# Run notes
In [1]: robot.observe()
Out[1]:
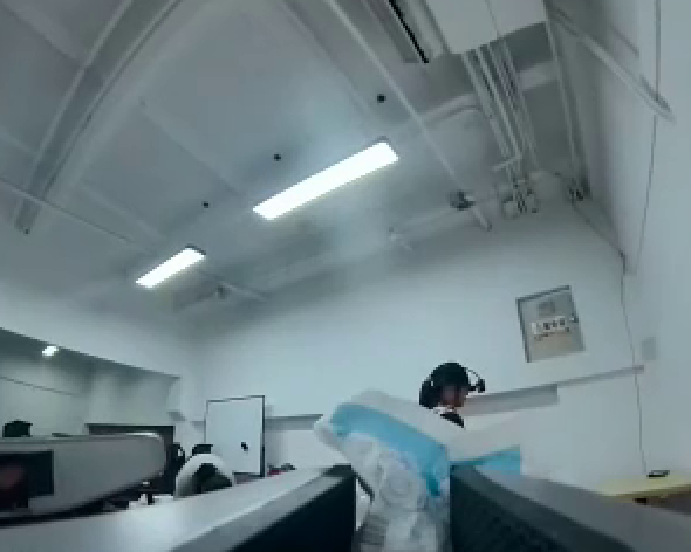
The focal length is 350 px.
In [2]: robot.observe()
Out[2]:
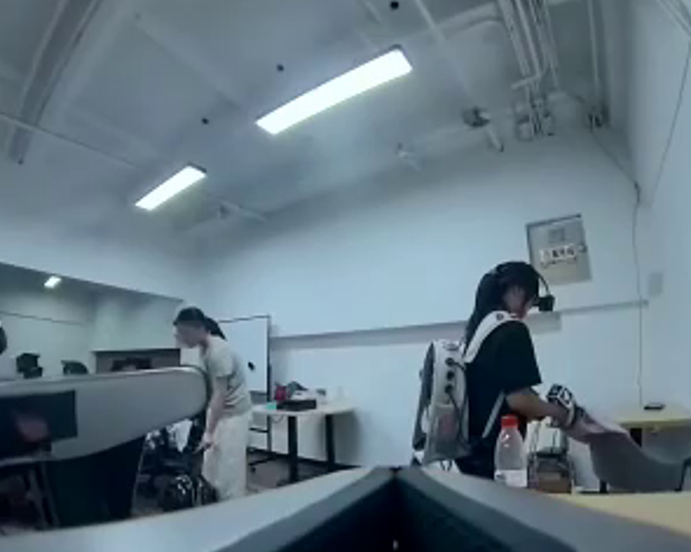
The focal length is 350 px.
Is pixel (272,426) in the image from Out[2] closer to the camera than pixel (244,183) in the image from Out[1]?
no
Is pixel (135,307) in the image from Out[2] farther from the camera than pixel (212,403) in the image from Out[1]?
yes
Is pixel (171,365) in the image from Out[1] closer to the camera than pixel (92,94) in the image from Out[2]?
no
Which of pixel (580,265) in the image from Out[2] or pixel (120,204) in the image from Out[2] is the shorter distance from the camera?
pixel (580,265) in the image from Out[2]
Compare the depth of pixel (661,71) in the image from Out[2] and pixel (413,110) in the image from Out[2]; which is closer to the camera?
pixel (661,71) in the image from Out[2]
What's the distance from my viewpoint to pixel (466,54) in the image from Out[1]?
roughly 1.9 m
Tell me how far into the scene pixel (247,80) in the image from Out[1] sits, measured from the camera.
roughly 2.5 m
